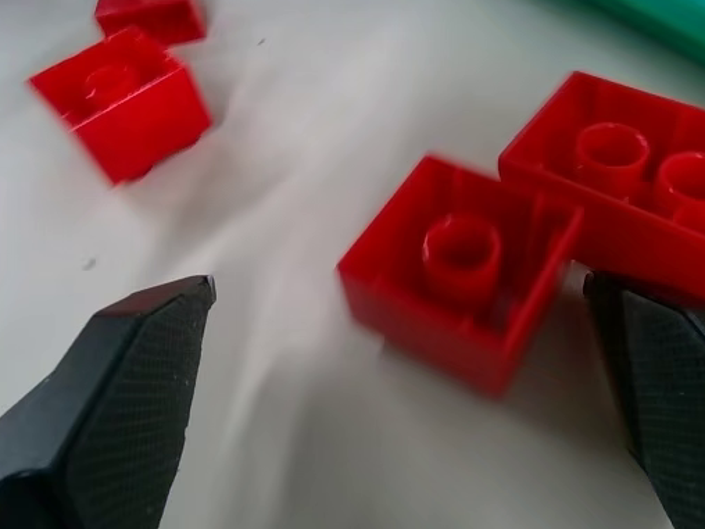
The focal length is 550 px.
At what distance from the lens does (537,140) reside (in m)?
0.106

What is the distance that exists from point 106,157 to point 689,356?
0.430 ft

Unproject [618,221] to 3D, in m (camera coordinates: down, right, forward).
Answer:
(-0.008, 0.047, 0.095)

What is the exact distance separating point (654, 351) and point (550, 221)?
29 millimetres

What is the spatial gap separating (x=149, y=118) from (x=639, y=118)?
11.3 cm

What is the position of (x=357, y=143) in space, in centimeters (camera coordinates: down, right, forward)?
(-3.2, 0.1, 14.6)

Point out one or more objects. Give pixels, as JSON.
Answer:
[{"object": "square block", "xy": [455, 270]}]

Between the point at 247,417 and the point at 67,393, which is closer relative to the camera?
the point at 67,393

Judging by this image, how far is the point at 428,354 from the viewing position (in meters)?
0.100

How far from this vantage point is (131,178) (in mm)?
157

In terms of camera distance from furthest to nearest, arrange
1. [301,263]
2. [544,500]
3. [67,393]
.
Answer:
1. [301,263]
2. [544,500]
3. [67,393]

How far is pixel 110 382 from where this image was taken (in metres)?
0.064

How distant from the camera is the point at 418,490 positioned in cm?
9.6

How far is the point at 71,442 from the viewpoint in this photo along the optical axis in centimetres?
5.8

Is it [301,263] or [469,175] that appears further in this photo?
[301,263]

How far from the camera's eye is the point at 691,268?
9.2cm

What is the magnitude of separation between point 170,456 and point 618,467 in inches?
2.80

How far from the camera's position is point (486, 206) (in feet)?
0.340
